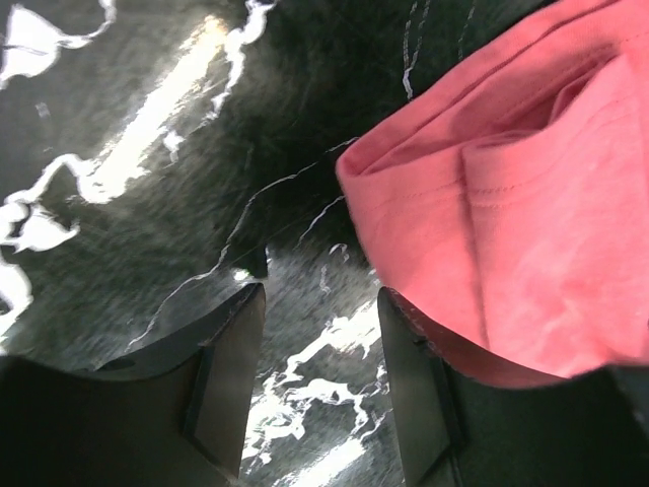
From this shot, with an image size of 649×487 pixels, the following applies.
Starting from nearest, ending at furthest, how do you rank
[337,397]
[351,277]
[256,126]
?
1. [256,126]
2. [351,277]
3. [337,397]

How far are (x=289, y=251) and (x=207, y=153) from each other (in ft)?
0.153

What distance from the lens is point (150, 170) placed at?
0.134m

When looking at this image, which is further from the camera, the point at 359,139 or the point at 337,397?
the point at 337,397

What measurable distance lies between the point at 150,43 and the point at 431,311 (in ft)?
0.450

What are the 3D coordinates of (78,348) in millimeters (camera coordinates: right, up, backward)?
(-104, -43, -165)

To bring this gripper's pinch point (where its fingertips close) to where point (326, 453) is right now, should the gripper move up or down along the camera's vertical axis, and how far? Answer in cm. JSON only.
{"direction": "down", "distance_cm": 9.1}

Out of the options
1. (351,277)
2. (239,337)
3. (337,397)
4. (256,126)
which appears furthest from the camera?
(337,397)

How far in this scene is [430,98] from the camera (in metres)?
0.129

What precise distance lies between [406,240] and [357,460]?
5.52 inches

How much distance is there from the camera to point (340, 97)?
5.10 inches

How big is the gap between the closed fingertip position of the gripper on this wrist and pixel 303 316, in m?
0.023

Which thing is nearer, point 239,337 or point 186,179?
point 239,337

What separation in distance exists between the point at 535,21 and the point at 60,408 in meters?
0.153

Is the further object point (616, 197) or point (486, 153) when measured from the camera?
point (616, 197)

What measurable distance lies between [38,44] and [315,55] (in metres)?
0.082

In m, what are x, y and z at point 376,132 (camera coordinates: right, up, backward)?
(0.017, 0.039, -0.133)

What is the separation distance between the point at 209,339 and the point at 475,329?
0.118 metres

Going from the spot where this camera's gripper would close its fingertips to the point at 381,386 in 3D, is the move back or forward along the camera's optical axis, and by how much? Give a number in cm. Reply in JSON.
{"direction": "forward", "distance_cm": 4.3}

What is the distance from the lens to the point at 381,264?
14.8 centimetres

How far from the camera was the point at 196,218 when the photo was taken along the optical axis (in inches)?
5.66

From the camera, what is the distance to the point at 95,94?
122mm

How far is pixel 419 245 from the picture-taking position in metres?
0.146

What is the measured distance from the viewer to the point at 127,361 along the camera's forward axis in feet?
0.254

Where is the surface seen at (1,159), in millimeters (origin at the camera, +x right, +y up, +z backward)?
(-106, 29, -128)

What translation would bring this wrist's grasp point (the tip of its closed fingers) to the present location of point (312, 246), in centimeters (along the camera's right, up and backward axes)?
(-0.3, 2.0, -0.4)

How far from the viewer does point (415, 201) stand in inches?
5.43
